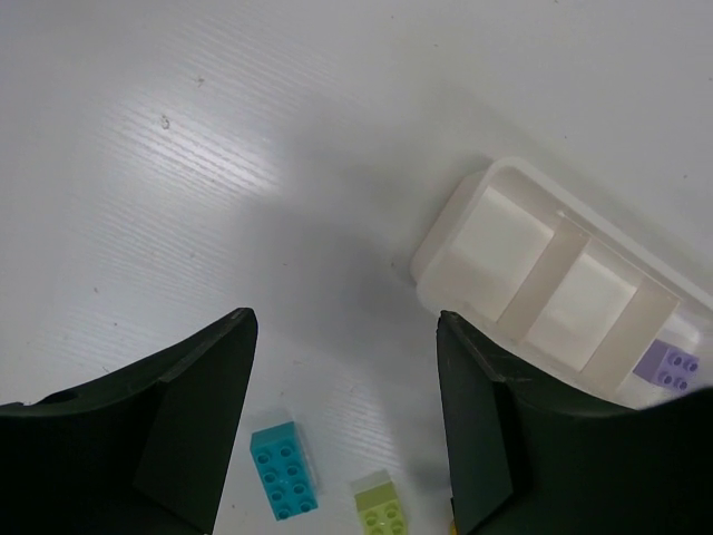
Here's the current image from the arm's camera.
**Question:** Distance of the purple lego from the gripper fingertips? (Unit: inches)
**Answer:** 12.3

